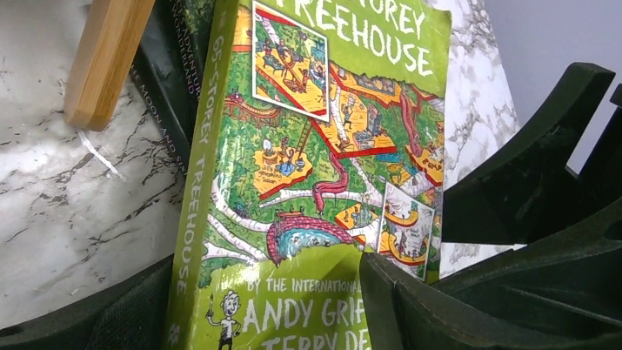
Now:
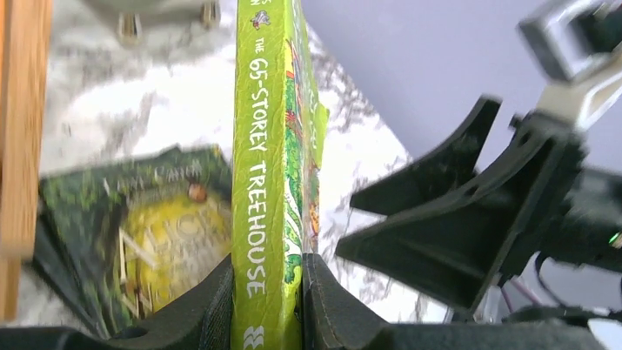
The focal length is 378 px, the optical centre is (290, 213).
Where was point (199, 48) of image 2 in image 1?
out of view
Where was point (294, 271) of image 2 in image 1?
moved
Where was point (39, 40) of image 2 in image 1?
out of view
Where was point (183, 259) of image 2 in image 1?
hidden
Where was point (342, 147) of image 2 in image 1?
[464, 70]
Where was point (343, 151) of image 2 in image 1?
[465, 74]
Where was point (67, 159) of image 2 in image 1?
out of view
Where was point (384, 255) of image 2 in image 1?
moved
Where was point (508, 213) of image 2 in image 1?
moved
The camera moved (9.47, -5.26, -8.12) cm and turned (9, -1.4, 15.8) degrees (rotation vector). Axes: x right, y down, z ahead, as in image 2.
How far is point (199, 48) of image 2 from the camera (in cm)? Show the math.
Same point in image 1: out of view, so can't triangulate
Depth ≈ 43.9 cm
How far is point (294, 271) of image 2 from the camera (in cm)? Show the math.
Same point in image 1: it moved, so can't triangulate
Depth ≈ 12.3 cm
